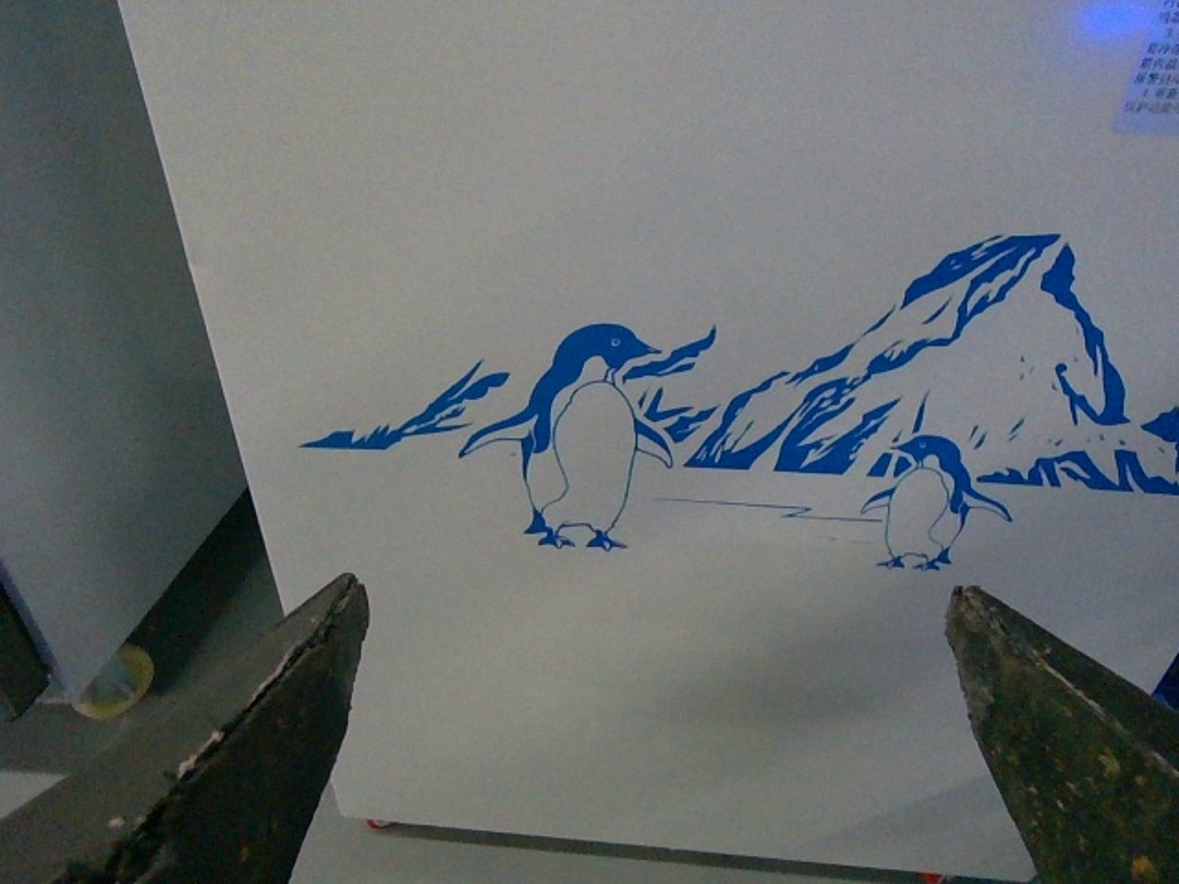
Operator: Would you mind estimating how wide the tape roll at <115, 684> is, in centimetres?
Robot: Approximately 4.5 cm
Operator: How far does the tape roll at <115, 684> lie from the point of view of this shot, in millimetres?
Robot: Approximately 654 mm
